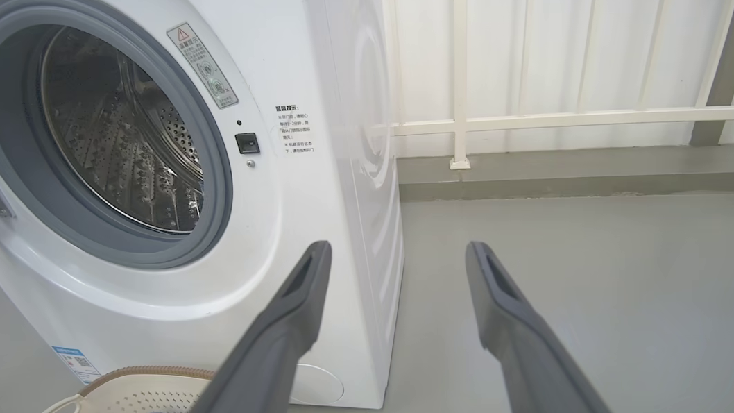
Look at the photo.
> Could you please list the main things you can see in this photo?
I can see a front-loading washing machine, part of a basket, a railing, a floor and two gripper fingers.
> Is the white railing at 567,117 less than 200 centimeters from the camera? (yes/no)
Yes.
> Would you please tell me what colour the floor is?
It is grey.
> What's the z-distance of the surface at 434,179 from the camera in cm?
108.9 centimeters.
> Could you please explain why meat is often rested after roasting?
Resting lets the juices settle back through the meat, so fewer run out when it is carved.
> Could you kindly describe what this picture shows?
The picture shows a washing machine with its drum visible, standing beside a railing, with a basket partly in view below it and a gripper's two fingers in the foreground.
